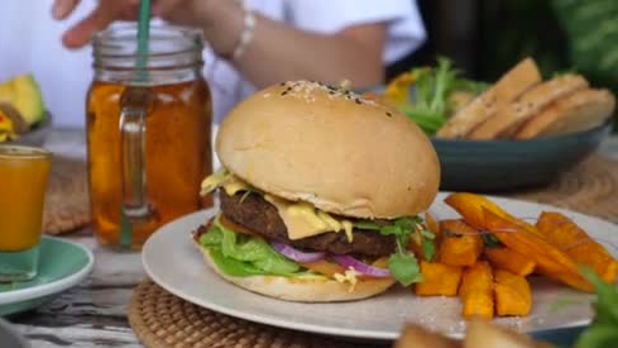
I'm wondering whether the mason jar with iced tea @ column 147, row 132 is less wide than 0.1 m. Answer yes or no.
Yes.

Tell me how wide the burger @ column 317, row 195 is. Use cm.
About 12.2 cm.

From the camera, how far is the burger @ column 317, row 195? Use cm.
Depth: 88.6 cm.

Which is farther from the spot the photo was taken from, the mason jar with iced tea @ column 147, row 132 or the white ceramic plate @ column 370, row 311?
Looks like the mason jar with iced tea.

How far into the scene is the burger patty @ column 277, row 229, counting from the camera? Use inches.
It's about 35.6 in away.

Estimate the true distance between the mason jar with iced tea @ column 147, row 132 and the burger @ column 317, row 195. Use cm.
Straight line: 16.8 cm.

